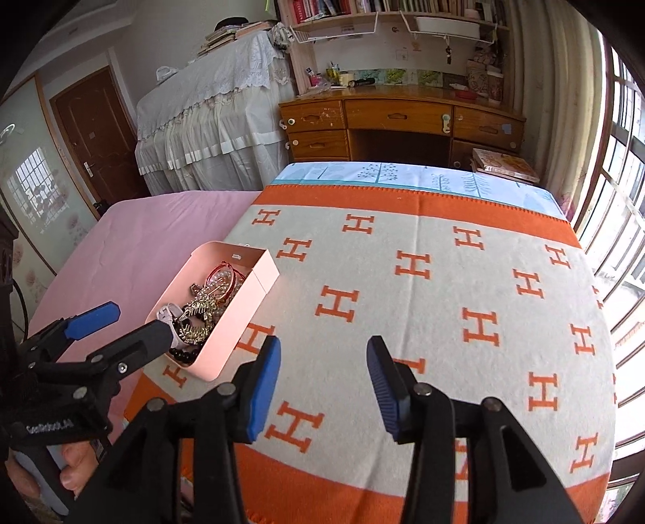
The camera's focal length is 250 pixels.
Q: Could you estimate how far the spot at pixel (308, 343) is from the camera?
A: 10.5 in
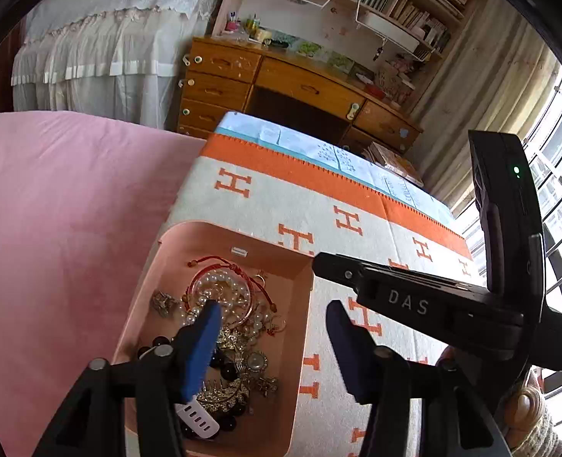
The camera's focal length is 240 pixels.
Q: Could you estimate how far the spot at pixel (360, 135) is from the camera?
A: 41.5 in
